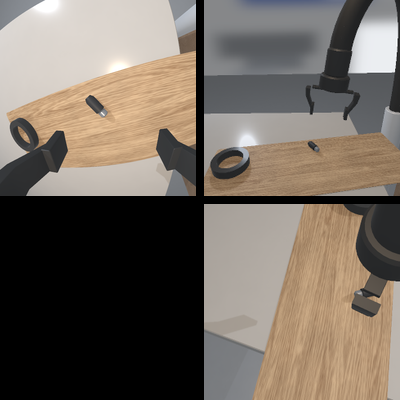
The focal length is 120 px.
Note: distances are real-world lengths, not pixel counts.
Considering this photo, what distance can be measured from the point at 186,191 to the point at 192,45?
96.66 inches

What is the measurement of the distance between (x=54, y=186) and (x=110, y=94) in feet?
1.54

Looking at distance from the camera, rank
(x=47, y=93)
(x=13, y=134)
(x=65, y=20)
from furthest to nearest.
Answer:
(x=13, y=134) > (x=47, y=93) > (x=65, y=20)

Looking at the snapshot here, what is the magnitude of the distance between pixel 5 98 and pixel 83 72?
0.944ft

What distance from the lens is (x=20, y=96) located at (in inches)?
11.44

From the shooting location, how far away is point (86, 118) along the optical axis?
258 mm

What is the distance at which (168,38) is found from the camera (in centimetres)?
17.8

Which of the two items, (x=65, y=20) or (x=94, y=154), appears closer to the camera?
(x=65, y=20)

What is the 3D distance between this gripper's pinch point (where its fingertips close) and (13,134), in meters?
0.36

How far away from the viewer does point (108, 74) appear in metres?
0.22

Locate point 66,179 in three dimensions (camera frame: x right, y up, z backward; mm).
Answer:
(-119, -286, -352)

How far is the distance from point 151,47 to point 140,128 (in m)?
0.16

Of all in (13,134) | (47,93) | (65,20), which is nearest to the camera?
(65,20)

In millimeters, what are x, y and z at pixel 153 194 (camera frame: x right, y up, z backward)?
(186, -343, -296)

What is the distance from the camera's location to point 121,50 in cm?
20.6

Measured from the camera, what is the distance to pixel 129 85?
21.9cm

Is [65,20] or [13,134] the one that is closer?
[65,20]

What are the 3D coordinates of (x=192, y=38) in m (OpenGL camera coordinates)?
(0.557, 0.363, -0.502)

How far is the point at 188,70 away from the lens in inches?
7.20

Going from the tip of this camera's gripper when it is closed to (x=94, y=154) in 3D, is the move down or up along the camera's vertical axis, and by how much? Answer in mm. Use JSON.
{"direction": "down", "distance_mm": 97}

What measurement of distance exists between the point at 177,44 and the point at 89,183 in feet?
1.48

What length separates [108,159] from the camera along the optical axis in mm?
279

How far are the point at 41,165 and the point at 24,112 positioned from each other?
0.27m

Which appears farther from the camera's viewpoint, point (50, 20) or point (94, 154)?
point (94, 154)

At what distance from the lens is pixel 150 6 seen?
0.17 meters

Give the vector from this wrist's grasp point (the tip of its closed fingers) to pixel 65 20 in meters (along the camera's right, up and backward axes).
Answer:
(-0.086, 0.205, -0.099)
